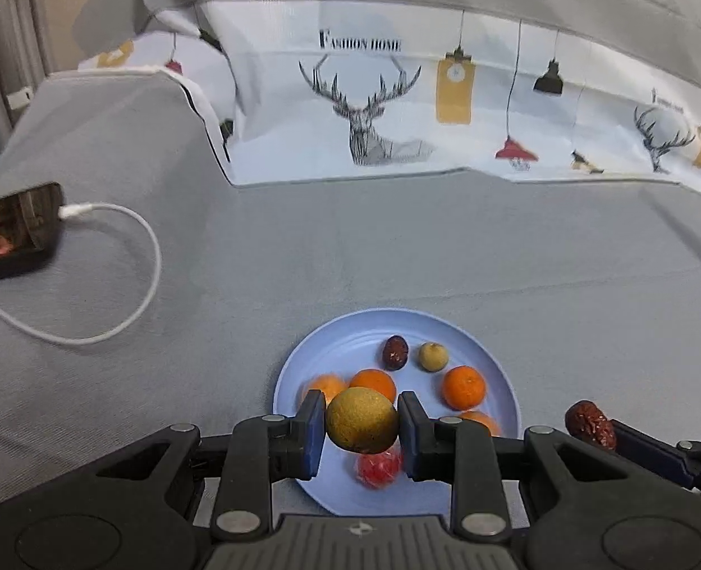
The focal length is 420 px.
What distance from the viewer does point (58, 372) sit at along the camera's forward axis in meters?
0.189

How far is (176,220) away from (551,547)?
1.208 ft

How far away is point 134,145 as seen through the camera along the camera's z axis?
0.320m

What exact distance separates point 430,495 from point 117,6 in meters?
0.778

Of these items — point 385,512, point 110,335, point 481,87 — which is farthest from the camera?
point 481,87

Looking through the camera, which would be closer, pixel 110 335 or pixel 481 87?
pixel 110 335

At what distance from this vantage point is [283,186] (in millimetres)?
525

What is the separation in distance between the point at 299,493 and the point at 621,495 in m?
0.258

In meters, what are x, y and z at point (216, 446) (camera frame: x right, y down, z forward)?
(-0.034, 0.040, 0.095)

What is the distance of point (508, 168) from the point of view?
601mm

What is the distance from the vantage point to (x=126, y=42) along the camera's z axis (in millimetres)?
491

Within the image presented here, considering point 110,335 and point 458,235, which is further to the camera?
point 458,235

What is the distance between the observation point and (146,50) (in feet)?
1.484

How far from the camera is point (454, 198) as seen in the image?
53.4 cm

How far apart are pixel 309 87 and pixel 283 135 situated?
82mm

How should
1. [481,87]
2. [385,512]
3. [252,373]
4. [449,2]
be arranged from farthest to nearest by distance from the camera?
[481,87] → [449,2] → [252,373] → [385,512]

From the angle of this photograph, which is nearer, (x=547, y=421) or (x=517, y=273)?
(x=547, y=421)

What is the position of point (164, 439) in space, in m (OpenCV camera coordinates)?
(-0.045, 0.036, 0.088)

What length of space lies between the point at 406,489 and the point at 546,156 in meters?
0.584

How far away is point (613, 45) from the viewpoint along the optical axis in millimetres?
536

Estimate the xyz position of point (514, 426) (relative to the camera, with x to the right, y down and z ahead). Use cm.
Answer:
(13.3, 11.5, 30.8)

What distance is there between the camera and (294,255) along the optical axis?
443mm

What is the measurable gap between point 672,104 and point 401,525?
0.911 meters
